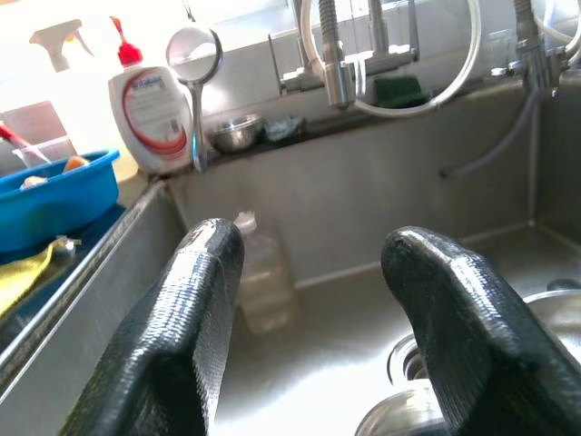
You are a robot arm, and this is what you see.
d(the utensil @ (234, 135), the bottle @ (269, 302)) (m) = 0.232
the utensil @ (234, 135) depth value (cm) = 48.5
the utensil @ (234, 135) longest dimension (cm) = 7.3
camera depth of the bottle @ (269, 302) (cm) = 50.5
